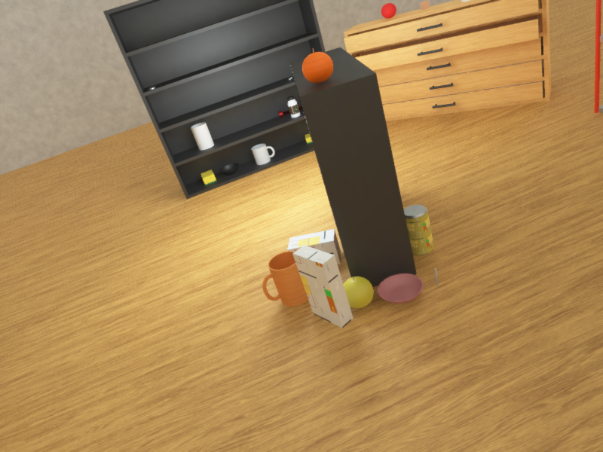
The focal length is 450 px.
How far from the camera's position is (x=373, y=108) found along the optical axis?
94.1 cm

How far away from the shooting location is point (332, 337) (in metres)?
1.027

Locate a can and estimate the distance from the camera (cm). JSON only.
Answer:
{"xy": [419, 229], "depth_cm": 116.1}

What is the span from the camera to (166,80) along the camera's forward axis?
2.038 m

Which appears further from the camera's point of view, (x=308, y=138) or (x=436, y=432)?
(x=308, y=138)

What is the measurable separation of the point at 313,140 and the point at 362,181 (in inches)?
5.73

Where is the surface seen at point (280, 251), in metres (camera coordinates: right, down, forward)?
(-0.065, 0.080, 1.434)

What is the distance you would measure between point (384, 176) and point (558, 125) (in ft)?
3.377

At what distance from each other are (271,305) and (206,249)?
486 mm

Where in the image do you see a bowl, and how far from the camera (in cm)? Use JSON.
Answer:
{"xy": [400, 288], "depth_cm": 110.3}

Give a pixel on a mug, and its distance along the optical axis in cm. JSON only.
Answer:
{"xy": [286, 279], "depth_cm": 112.9}

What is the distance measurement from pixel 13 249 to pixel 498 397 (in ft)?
7.271

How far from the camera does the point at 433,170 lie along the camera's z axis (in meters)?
1.628

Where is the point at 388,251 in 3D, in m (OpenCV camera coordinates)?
(0.210, 0.061, 1.099)

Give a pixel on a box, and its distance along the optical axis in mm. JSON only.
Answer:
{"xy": [323, 285], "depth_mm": 1003}

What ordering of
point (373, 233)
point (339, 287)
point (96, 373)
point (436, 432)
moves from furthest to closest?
point (96, 373)
point (373, 233)
point (339, 287)
point (436, 432)

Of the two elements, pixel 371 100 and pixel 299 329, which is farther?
pixel 299 329

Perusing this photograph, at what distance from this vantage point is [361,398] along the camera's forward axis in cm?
85.9

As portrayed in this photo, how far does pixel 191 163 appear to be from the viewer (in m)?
2.210

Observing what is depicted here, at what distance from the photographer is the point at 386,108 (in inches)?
87.53

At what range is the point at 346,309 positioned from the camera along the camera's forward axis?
103.9cm
